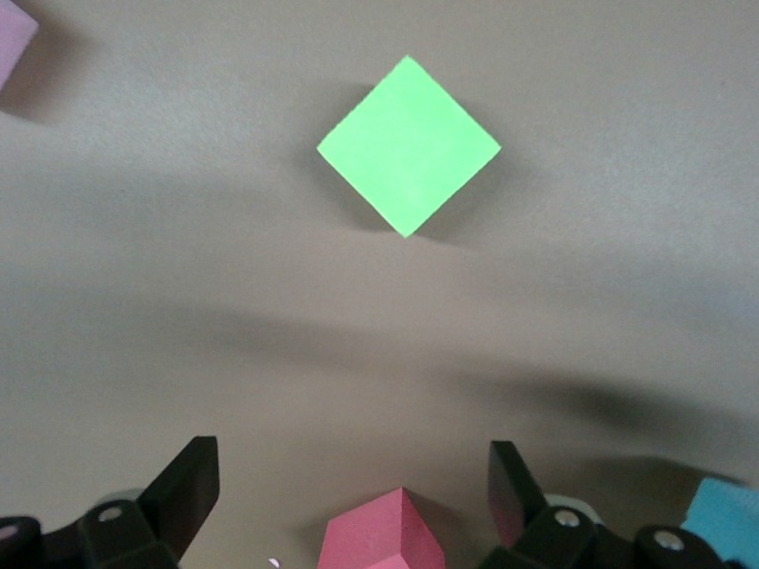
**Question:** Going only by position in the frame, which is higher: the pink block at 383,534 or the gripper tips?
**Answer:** the gripper tips

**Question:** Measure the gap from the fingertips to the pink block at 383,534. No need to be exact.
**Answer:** 14 cm

